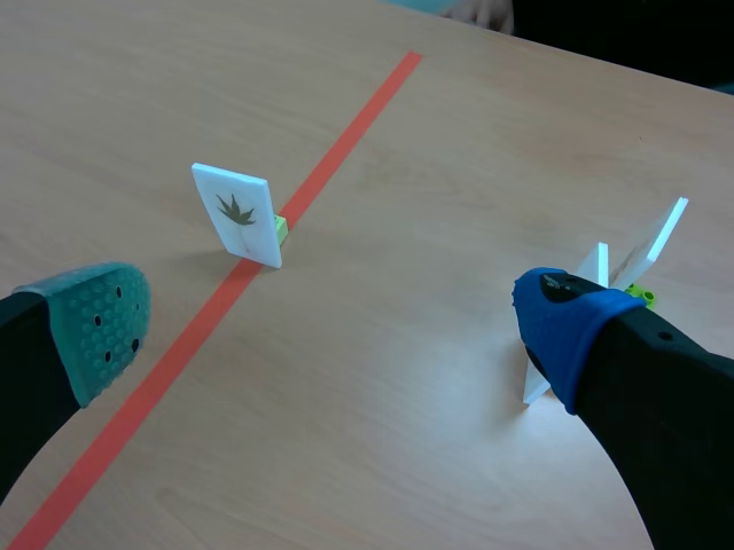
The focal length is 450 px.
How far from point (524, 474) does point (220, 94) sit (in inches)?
18.95

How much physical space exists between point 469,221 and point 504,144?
0.380ft

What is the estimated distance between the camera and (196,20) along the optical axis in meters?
0.587

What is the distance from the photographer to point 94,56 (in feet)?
1.768

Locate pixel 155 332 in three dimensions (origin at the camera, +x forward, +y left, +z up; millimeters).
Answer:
(344, 169, -46)

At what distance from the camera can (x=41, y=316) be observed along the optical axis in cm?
8.2

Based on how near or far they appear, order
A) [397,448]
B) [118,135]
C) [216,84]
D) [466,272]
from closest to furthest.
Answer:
[397,448], [466,272], [118,135], [216,84]

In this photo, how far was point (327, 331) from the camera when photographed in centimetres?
35.1

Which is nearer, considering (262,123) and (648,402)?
(648,402)

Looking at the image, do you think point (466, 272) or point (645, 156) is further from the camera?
point (645, 156)

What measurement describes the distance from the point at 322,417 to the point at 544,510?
0.519ft

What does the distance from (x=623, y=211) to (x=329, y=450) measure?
34.8cm

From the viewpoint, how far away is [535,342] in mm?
107

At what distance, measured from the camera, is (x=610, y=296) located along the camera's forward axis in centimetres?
8.9

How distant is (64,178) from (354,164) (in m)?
0.282

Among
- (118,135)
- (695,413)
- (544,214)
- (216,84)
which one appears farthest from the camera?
(216,84)

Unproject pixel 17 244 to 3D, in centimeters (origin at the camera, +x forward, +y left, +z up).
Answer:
(38.6, 31.2, 2.5)

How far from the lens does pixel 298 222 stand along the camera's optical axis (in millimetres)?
408

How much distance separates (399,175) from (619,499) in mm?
320

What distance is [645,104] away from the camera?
518 mm

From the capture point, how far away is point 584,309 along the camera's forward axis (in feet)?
0.297

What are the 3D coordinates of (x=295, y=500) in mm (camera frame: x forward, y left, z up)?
(287, 51, -147)

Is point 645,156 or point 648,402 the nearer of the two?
point 648,402
